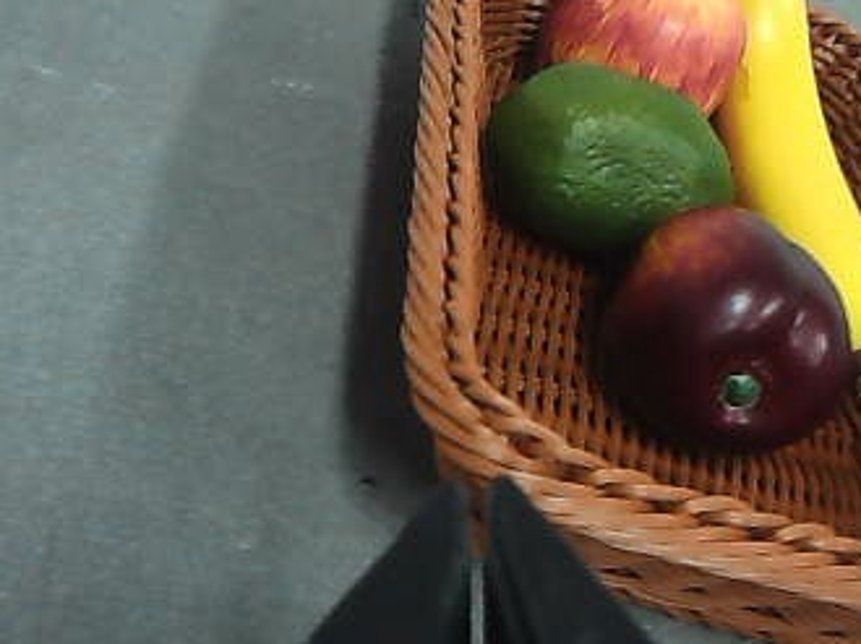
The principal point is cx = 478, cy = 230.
Measured from the gripper fingertips, where does the yellow banana sit? Use m and the camera axes x right, y down, z forward, and give x, y, z. Answer: [0.108, -0.066, 0.288]
xyz of the glossy dark maroon plum relative to the camera, in m, axes x right, y down, z forward. Answer: [0.062, 0.025, 0.294]
